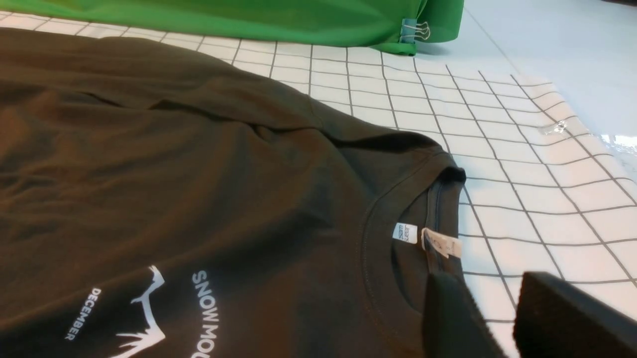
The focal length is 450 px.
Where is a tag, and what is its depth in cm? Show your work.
Location: (405, 231)
Edge pixels: (394, 230), (417, 235)
Apparent size = √((417 − 394)² + (235 − 230)²) = 24 px
Physical size ≈ 1.8 cm
Distance from the camera = focal length × physical size / apparent size = 450 × 1.8 / 24 = 33.8 cm
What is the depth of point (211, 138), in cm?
39.8
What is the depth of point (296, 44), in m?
0.61
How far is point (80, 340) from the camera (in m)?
0.23
